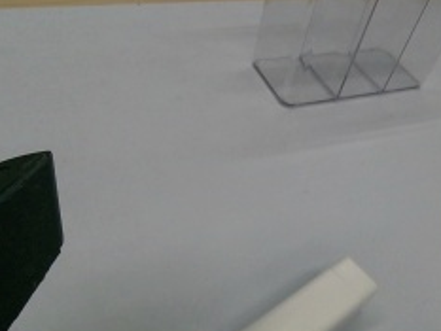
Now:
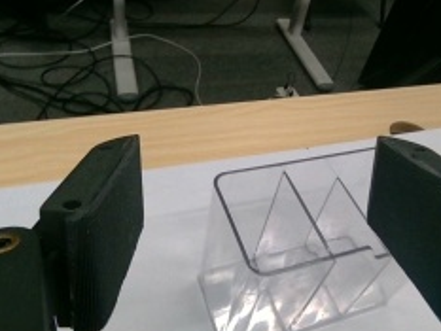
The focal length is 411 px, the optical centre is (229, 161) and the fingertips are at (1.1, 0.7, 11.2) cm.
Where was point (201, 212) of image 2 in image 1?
[247, 29]
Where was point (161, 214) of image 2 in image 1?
[207, 29]
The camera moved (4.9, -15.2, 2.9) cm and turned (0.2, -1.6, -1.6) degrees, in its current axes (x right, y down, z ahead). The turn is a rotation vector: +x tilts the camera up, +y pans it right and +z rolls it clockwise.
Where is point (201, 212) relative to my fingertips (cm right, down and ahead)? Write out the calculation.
In image 1: (247, 29)
Lens distortion: small
Corrected for the turn = (247, 29) rotated by (-0.2, 1.6, 1.6) degrees = (262, 31)
Shift in y = 31 - 212 = -181 px
Pixels from centre = 31 - 161 = -130 px
Depth = (focal length * move down - pixels from centre * move ahead) / shift = (411 * (-15.2) - (-130) * 2.9) / (-181) = (-6247.2 - (-377)) / (-181) = -5870.2 / (-181) = 32.4 cm
Right of the camera = (x - centre x) * depth / focal length = (201 - 229) * 32.4 / 411 = -2.2 cm
Down from the camera = (y - centre y) * depth / focal length = (212 - 161) * 32.4 / 411 = 4.0 cm
Offset = (right, down, depth) - fingertips = (-2.2, 4.0, 32.4) - (1.1, 0.7, 11.2) = (-3.3, 3.3, 21.2) cm
Is that point where the fingertips would close? no
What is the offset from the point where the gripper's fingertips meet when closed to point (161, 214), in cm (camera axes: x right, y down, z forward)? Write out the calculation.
In image 1: (207, 29)
Lens distortion: small
Corrected for the turn = (207, 29) rotated by (-0.2, 1.6, 1.6) degrees = (222, 30)
Shift in y = 30 - 214 = -184 px
Pixels from centre = 30 - 161 = -131 px
Depth = (focal length * move down - pixels from centre * move ahead) / shift = (411 * (-15.2) - (-131) * 2.9) / (-184) = (-6247.2 - (-379.9)) / (-184) = -5867.3 / (-184) = 31.9 cm
Right of the camera = (x - centre x) * depth / focal length = (161 - 229) * 31.9 / 411 = -5.3 cm
Down from the camera = (y - centre y) * depth / focal length = (214 - 161) * 31.9 / 411 = 4.1 cm
Offset = (right, down, depth) - fingertips = (-5.3, 4.1, 31.9) - (1.1, 0.7, 11.2) = (-6.4, 3.4, 20.7) cm
Is that point where the fingertips would close? no
